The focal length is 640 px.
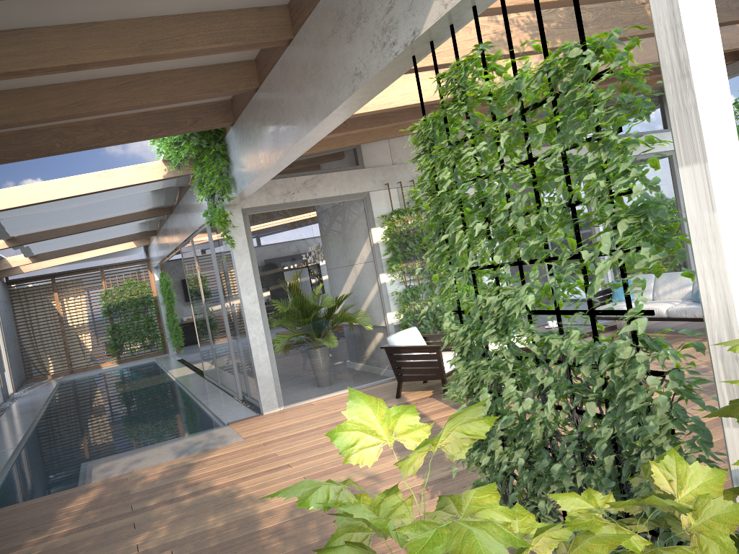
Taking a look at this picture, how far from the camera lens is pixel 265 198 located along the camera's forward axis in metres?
8.35

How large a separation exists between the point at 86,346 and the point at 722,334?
829 inches

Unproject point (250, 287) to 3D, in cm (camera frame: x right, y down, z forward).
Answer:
(-152, 13, 821)

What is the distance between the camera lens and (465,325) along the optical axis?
10.8 ft

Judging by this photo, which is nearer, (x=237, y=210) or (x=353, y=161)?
(x=237, y=210)

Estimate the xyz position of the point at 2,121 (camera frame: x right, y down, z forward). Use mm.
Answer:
(-2867, -1215, 5001)

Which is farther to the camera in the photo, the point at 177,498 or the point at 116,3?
the point at 177,498

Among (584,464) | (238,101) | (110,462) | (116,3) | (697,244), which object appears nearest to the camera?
(697,244)

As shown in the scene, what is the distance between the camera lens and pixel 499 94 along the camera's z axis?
2741 mm

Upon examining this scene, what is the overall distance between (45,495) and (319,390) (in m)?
3.39

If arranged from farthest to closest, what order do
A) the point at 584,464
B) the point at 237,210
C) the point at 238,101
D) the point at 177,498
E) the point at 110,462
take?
the point at 237,210 → the point at 110,462 → the point at 238,101 → the point at 177,498 → the point at 584,464

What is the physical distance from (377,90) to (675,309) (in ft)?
19.9

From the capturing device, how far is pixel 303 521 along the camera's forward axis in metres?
4.42

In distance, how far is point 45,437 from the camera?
9.94 meters

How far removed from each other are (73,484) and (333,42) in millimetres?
5488

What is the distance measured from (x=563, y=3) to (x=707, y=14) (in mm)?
2937

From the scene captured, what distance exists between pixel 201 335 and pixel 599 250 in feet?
36.1

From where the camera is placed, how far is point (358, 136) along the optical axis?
27.4ft

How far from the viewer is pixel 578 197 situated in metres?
2.48

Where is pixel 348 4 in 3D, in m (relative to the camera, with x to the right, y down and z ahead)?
(-0.12, -1.60, 3.75)

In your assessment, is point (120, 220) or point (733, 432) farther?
point (120, 220)

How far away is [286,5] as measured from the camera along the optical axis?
15.6 feet

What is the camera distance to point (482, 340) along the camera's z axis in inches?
120
